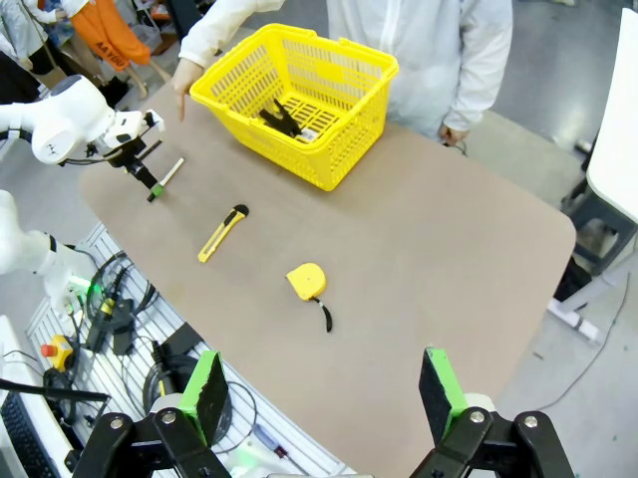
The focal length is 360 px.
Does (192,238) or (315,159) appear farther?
(192,238)

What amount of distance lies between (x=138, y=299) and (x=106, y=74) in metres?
2.921

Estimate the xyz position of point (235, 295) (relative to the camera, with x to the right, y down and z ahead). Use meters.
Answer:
(-0.156, 0.090, 0.665)

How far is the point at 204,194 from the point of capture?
0.779 meters

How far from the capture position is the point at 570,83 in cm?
185.8

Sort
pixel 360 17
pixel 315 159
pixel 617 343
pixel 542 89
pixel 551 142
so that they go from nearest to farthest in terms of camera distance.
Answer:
pixel 315 159, pixel 360 17, pixel 617 343, pixel 551 142, pixel 542 89

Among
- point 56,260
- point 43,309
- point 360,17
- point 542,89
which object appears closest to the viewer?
point 360,17

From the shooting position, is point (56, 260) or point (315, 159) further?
point (56, 260)

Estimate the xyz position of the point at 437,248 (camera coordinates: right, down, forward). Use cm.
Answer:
(21.1, 0.2, 62.2)

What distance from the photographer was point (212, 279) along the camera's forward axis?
0.688 meters

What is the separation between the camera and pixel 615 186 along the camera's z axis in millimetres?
599

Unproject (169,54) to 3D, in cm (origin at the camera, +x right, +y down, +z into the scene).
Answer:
(-134.0, -174.3, 275.2)

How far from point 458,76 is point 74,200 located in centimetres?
262.3

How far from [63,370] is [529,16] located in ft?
11.904

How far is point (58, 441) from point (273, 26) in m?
1.169

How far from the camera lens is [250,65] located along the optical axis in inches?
28.87

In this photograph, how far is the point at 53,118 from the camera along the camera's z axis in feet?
1.692

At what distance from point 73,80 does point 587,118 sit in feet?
8.330

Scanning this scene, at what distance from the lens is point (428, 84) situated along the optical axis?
76.1cm

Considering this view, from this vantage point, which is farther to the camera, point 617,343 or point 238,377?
point 617,343

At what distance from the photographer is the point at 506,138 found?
1788 mm

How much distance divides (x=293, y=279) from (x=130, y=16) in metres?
3.744

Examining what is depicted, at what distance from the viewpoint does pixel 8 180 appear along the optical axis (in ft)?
8.873
